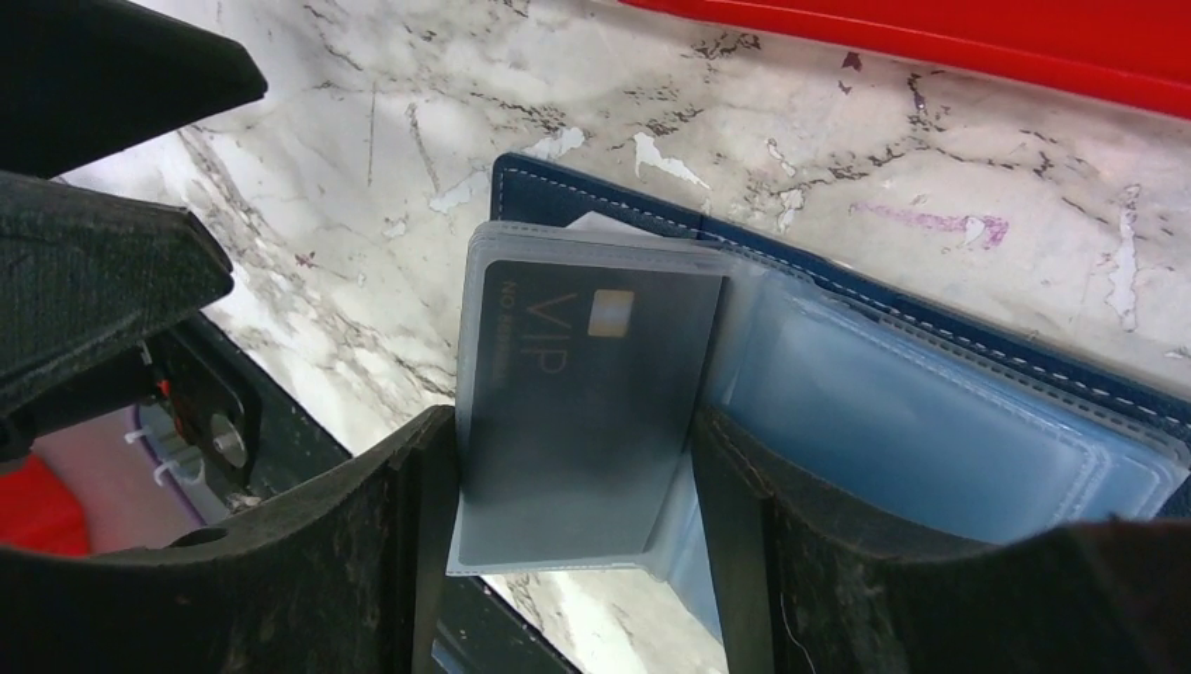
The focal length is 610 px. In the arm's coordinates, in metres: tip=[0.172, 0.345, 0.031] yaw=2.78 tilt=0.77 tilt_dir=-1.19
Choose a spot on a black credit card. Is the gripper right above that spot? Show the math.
Black credit card: at (589, 379)
Going straight down, the gripper lands at: (577, 417)
Offset right in the image: about 0.008 m
Offset up in the image: about 0.015 m
Image right, in the arm's axes = (cos(yaw), sin(yaw)) = (cos(2.78), sin(2.78)) = (-0.935, 0.354)
Image up, in the arm's axes = (-sin(yaw), cos(yaw)) = (-0.354, -0.935)
Move = offset right * image right + offset up * image up = 0.008 * (-0.935, 0.354) + 0.015 * (-0.354, -0.935) = (-0.013, -0.011) m
Goal = tip + move = (0.172, 0.345) + (-0.013, -0.011) = (0.159, 0.334) m
Length of the move = sqrt((-0.013)^2 + (-0.011)^2) = 0.017 m
Lined up (within 0.02 m)? 0.017 < 0.02, so yes
